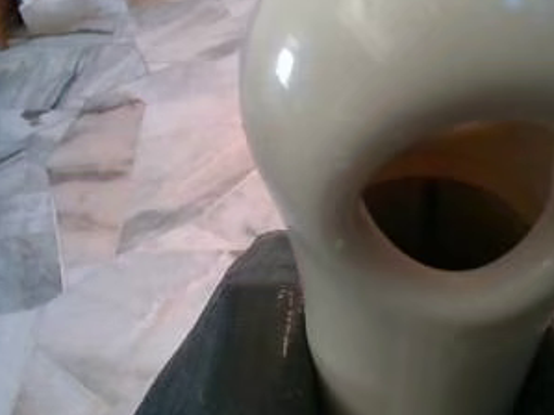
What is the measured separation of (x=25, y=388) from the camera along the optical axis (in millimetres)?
1233

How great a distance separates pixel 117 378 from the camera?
1199mm

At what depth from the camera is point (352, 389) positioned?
0.066 metres

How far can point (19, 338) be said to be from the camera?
52.27 inches

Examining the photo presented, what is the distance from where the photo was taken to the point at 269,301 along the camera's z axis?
0.242 ft
